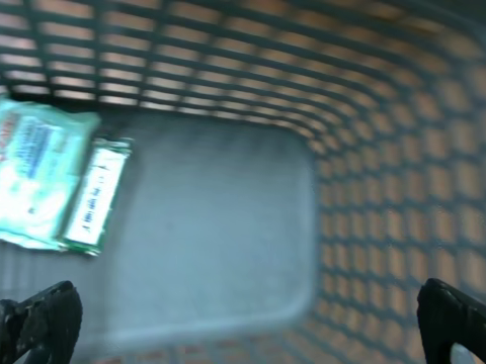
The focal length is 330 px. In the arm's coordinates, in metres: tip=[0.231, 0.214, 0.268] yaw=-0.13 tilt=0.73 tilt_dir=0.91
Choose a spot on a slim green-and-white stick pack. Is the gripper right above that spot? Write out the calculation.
Slim green-and-white stick pack: at (96, 195)
Spot straight below the gripper: (142, 253)
Offset right in the image: about -0.045 m
Offset up in the image: about 0.052 m
Image right, in the arm's axes = (cos(yaw), sin(yaw)) = (cos(-0.13), sin(-0.13)) = (0.992, -0.130)
Image up, in the arm's axes = (-sin(yaw), cos(yaw)) = (0.130, 0.992)
Move = offset right * image right + offset up * image up = -0.045 * (0.992, -0.130) + 0.052 * (0.130, 0.992) = (-0.038, 0.057) m
New position = tip + move = (0.231, 0.214) + (-0.038, 0.057) = (0.193, 0.271) m
Distance to move = sqrt((-0.038)^2 + 0.057^2) = 0.069 m
Lined up (within 0.02 m)? 0.069 >= 0.02, so no
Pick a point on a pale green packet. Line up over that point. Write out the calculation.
Pale green packet: at (15, 171)
Spot straight below the gripper: (142, 253)
Offset right in the image: about -0.107 m
Offset up in the image: about 0.068 m
Image right, in the arm's axes = (cos(yaw), sin(yaw)) = (cos(-0.13), sin(-0.13)) = (0.992, -0.130)
Image up, in the arm's axes = (-sin(yaw), cos(yaw)) = (0.130, 0.992)
Move = offset right * image right + offset up * image up = -0.107 * (0.992, -0.130) + 0.068 * (0.130, 0.992) = (-0.097, 0.081) m
New position = tip + move = (0.231, 0.214) + (-0.097, 0.081) = (0.134, 0.295) m
Distance to move = sqrt((-0.097)^2 + 0.081^2) = 0.126 m
Lined up to begin with (within 0.02 m)? 0.126 >= 0.02, so no
